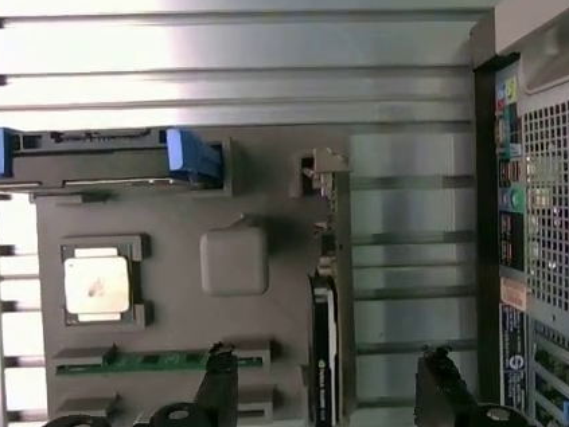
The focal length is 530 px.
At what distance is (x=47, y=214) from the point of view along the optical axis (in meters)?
0.369

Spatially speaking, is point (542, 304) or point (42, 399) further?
point (42, 399)

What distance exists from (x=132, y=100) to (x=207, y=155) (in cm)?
12.3

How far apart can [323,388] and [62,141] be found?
19.0 cm

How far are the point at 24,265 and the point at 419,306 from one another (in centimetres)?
28.2

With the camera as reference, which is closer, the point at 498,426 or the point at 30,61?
the point at 498,426

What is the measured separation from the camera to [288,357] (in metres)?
0.374

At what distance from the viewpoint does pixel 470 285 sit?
376mm

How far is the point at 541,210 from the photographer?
30.0 centimetres

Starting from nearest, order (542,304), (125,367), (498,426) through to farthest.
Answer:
1. (498,426)
2. (542,304)
3. (125,367)

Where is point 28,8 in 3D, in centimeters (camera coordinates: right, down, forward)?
(-18.0, -14.5, 37.5)

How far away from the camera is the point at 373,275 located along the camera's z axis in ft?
1.238

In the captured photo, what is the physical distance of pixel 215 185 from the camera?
332 mm

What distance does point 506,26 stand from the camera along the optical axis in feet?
0.990

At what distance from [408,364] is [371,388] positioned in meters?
0.031

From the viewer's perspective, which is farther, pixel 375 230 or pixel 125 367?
pixel 375 230

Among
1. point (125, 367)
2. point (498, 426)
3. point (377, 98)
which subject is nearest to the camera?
point (498, 426)

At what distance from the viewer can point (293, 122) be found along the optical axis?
1.225 ft

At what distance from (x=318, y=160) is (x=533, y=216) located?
148 mm

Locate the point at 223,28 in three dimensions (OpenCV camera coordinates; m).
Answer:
(-0.042, -0.130, 0.372)

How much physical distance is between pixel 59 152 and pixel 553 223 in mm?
252

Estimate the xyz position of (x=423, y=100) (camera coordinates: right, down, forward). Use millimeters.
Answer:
(98, -81, 371)

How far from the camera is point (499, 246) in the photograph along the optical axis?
14.12 inches
